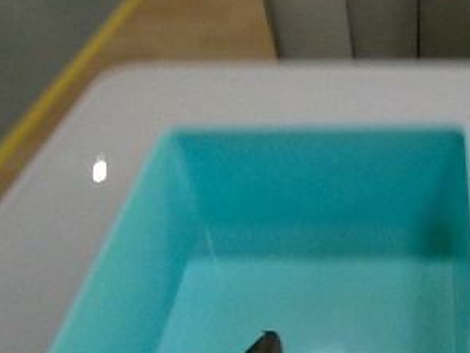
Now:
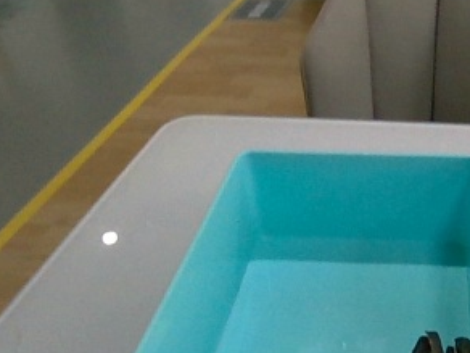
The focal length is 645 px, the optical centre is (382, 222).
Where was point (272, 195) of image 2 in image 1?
[211, 181]
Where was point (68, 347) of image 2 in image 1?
out of view
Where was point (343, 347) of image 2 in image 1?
out of view
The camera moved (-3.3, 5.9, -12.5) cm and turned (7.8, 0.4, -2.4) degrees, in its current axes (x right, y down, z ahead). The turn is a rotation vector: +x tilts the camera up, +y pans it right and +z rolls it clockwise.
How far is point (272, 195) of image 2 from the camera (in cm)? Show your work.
In image 1: (211, 181)
Lens distortion: small
With the camera's turn undone = (211, 181) rotated by (-7.8, -0.4, 2.4) degrees = (206, 262)
Shift in y = 262 - 195 = 67 px
Pixels from centre = 262 - 222 = 40 px
Depth = (focal length * move down - pixels from centre * move ahead) / shift = (645 * 5.9 - 40 * (-12.5)) / 67 = (3805.5 - (-500)) / 67 = 4305.5 / 67 = 64.3 cm
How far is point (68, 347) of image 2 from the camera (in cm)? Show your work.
In image 1: out of view, so can't triangulate
Depth ~ 55.8 cm
